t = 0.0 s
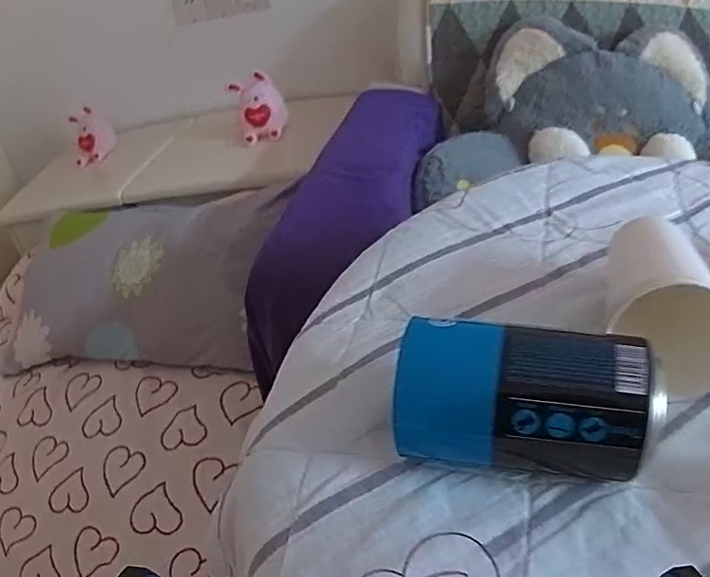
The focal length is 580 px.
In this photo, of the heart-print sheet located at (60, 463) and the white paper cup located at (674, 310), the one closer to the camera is the white paper cup.
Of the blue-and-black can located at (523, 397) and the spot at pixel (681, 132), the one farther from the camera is the spot at pixel (681, 132).
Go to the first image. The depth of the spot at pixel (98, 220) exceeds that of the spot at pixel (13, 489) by 11.8 inches.
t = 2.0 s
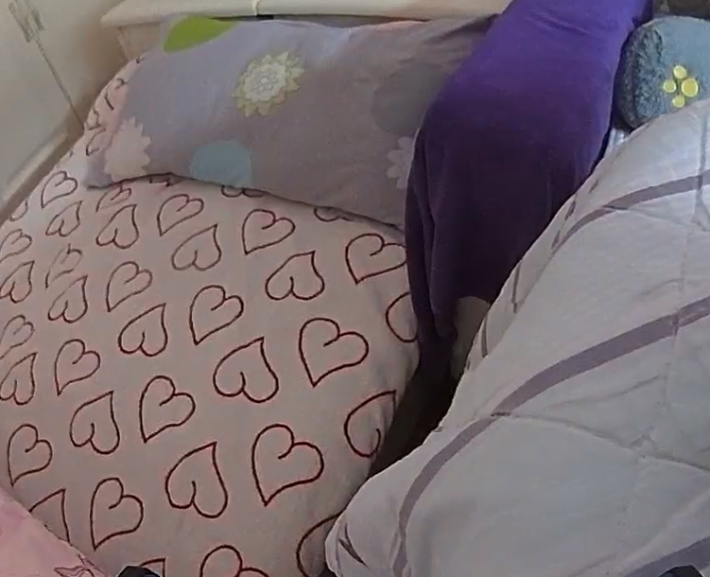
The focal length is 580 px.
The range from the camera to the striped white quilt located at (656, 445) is 5.6 inches.
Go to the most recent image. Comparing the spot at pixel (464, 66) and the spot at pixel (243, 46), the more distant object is the spot at pixel (243, 46).
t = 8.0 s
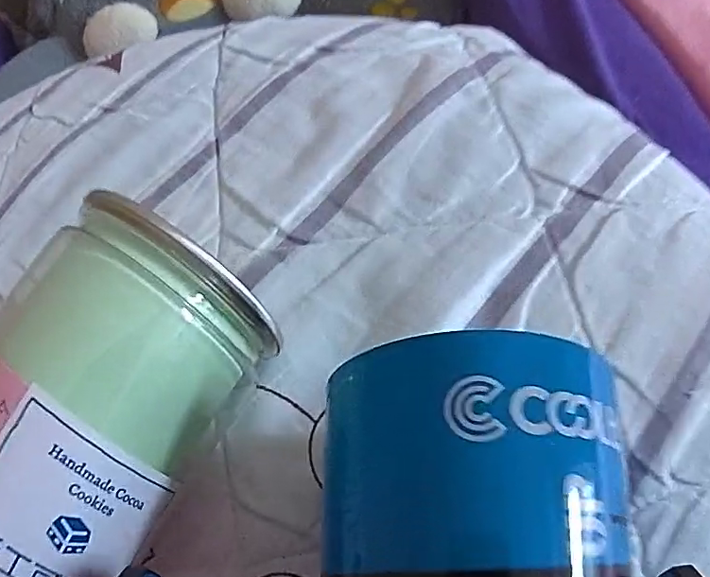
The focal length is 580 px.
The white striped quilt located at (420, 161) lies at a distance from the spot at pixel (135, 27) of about 23.1 inches.
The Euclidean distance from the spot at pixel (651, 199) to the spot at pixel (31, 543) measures 8.4 inches.
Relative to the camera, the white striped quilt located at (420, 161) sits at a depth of 8.1 inches.
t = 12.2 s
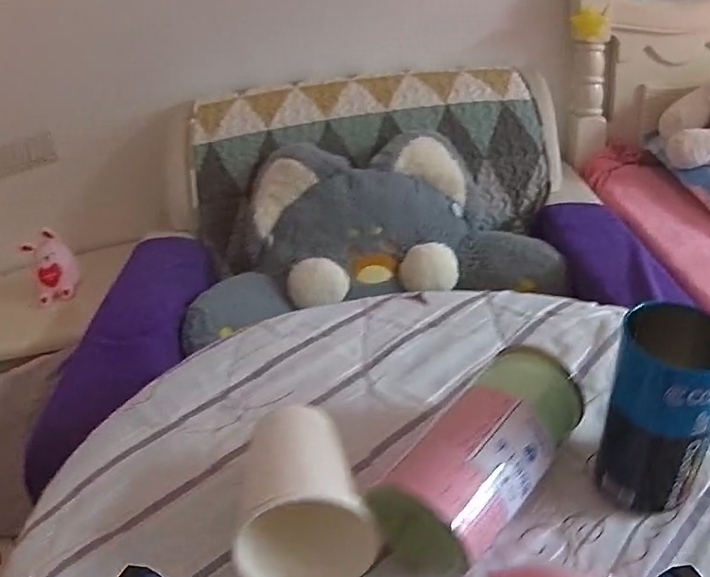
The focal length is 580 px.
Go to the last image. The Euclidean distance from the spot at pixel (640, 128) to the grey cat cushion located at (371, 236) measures 28.2 inches.
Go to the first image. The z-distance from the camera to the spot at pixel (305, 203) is 30.8 inches.
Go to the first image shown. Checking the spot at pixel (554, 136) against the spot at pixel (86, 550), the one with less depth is the spot at pixel (86, 550).
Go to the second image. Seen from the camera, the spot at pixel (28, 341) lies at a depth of 33.4 inches.
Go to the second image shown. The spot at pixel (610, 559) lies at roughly 5.0 inches from the camera.
